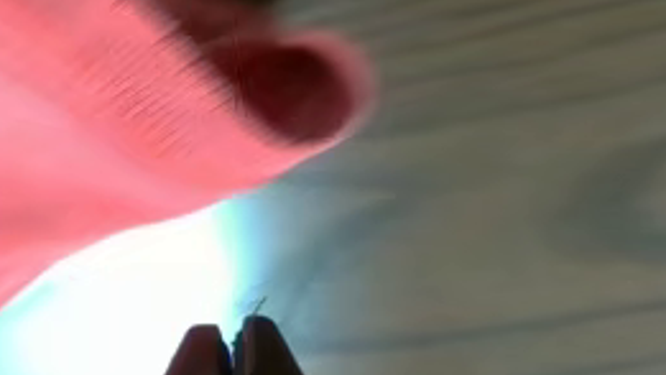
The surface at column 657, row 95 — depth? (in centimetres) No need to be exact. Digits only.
22
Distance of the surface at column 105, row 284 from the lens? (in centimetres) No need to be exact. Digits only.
21
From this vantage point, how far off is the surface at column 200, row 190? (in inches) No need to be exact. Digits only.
7
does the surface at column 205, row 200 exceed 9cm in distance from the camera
yes
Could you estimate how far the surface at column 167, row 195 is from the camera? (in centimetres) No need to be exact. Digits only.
19
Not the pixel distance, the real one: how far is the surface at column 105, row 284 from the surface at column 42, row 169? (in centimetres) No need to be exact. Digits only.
4
